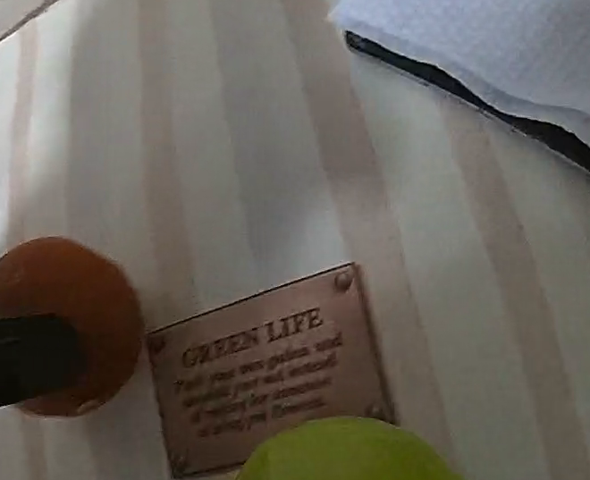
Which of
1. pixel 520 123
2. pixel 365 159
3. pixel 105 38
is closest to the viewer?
pixel 520 123

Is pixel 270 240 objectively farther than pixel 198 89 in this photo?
No

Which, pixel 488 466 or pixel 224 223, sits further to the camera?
pixel 224 223

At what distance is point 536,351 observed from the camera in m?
0.136

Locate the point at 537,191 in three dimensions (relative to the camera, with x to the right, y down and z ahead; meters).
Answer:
(0.069, -0.016, 0.149)

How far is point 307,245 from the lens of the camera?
0.171 m

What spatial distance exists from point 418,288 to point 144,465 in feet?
0.351

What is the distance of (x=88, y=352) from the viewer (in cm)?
14.7

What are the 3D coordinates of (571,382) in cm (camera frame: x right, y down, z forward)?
(7.3, 3.5, 13.0)

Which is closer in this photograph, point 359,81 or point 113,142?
point 359,81

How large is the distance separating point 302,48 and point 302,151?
0.044 m

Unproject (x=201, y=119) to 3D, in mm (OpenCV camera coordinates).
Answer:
(-35, -46, 203)

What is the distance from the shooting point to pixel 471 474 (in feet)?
0.433

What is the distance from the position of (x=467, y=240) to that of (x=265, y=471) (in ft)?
0.295

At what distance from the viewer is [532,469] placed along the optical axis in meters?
0.126

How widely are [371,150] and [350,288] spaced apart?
4.5 cm

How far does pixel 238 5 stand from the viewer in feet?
0.713

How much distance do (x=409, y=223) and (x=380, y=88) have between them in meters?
0.050

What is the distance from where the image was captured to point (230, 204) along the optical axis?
0.611ft

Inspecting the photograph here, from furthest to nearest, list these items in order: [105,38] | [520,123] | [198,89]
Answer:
[105,38]
[198,89]
[520,123]

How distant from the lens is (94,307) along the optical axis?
0.496 ft

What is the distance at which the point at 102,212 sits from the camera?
21.0 cm

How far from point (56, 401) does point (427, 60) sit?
14.8 cm
